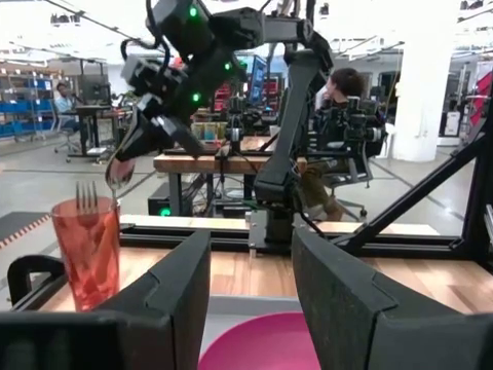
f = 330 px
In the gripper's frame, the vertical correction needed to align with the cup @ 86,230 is 14.4cm down.
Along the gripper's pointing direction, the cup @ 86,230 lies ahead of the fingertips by 28.8cm.
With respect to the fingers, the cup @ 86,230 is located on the left.
